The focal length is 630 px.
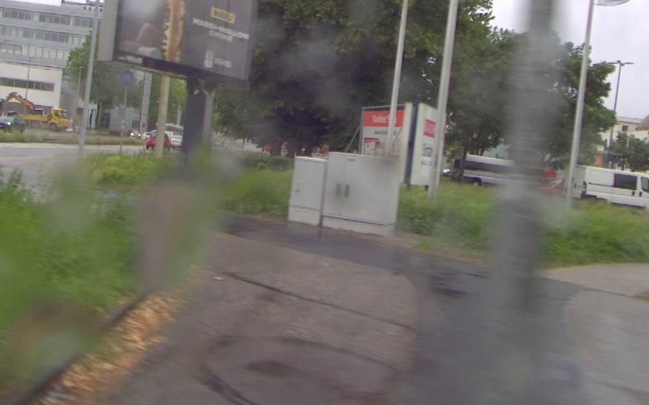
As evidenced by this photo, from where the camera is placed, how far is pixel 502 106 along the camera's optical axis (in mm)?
32533

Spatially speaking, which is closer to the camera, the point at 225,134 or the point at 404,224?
the point at 404,224

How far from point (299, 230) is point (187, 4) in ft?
16.9

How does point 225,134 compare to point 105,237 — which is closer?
point 105,237

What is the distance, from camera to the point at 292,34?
146ft

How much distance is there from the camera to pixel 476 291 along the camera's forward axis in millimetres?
7292

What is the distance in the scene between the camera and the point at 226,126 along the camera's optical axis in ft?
153

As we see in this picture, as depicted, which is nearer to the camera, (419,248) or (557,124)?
(419,248)

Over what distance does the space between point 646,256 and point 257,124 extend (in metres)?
32.8

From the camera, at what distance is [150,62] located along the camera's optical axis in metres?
11.8

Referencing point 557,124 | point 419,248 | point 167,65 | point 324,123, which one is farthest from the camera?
point 324,123

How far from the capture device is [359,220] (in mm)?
10775

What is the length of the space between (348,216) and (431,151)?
6.64m

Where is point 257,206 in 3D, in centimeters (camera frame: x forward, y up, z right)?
(1197, -5, -129)

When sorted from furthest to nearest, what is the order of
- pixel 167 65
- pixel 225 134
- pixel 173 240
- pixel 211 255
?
pixel 225 134 > pixel 167 65 > pixel 211 255 > pixel 173 240

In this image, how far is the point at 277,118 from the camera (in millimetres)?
41144

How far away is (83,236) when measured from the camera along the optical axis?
6028 mm

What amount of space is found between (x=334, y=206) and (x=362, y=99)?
28.6m

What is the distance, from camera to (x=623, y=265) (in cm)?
1094

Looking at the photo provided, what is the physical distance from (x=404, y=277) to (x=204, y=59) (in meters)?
7.38

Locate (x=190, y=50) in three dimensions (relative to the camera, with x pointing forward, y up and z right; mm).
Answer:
(12782, 3031, -2793)

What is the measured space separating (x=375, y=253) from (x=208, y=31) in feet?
19.3

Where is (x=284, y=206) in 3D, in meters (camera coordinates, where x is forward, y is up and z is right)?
(12.31, -0.05, -0.79)
